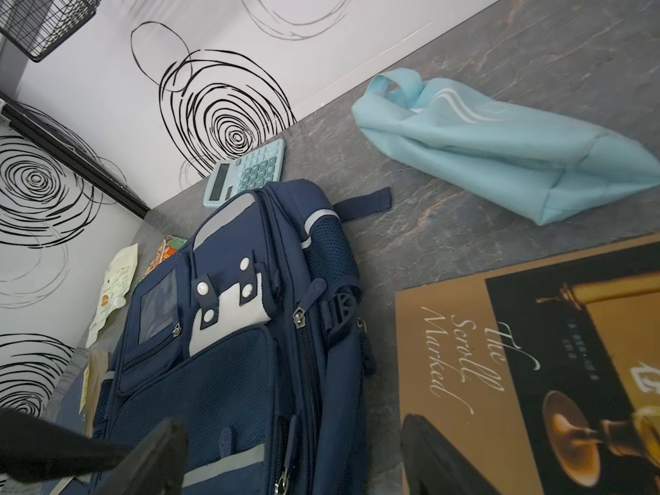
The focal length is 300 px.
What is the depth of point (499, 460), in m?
0.153
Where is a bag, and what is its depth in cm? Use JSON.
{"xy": [540, 162], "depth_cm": 19.1}
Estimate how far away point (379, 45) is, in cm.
46.8
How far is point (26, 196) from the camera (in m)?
0.714
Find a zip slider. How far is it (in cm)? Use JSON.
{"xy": [317, 287], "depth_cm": 25.3}
